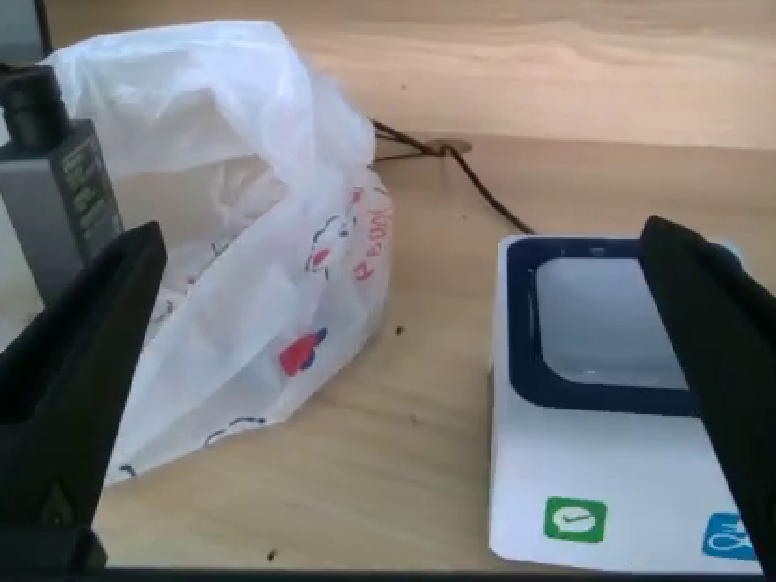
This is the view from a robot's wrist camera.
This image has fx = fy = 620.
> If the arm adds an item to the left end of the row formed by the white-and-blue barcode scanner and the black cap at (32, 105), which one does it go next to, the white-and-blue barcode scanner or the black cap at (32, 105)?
The black cap
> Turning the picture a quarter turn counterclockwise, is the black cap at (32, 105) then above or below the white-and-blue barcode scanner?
Below
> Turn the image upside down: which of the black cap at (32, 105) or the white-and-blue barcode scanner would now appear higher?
The white-and-blue barcode scanner
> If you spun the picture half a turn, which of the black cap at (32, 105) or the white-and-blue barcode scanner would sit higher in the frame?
The white-and-blue barcode scanner
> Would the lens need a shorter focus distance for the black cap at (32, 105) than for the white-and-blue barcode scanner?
No
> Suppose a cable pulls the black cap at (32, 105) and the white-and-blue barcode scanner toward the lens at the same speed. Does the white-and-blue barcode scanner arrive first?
Yes
